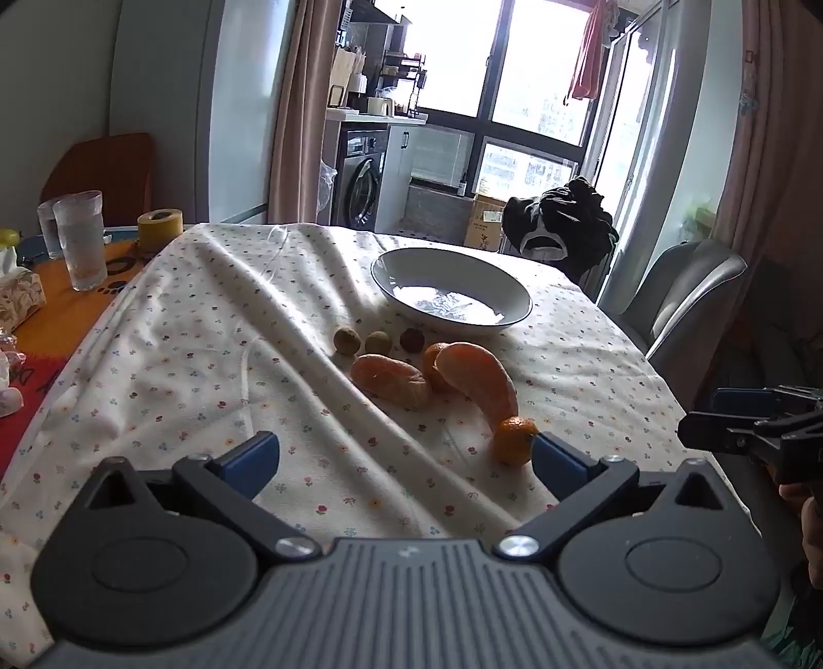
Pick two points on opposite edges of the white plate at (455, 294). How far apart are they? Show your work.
Actual size ≈ 20.2 cm
Edge pixels: (371, 269), (528, 313)
Apparent size = √((528 - 371)² + (313 - 269)²) = 163 px
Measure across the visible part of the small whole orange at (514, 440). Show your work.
Actual size ≈ 3.9 cm
Edge pixels: (507, 464), (521, 417)
Apparent size = √((521 - 507)² + (464 - 417)²) = 49 px
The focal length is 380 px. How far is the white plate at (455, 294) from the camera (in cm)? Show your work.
Depth = focal length · actual size / apparent size = 380 · 20.2 / 163 = 47.1 cm
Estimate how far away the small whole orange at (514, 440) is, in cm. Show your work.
Depth = focal length · actual size / apparent size = 380 · 3.9 / 49 = 30.2 cm
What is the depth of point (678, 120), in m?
0.95
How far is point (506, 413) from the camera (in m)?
0.32
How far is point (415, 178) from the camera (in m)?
2.91
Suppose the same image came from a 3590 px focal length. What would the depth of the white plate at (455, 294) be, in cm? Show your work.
Depth = focal length · actual size / apparent size = 3590 · 20.2 / 163 = 444.9 cm
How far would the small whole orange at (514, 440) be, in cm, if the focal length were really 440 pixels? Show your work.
Depth = focal length · actual size / apparent size = 440 · 3.9 / 49 = 35.0 cm
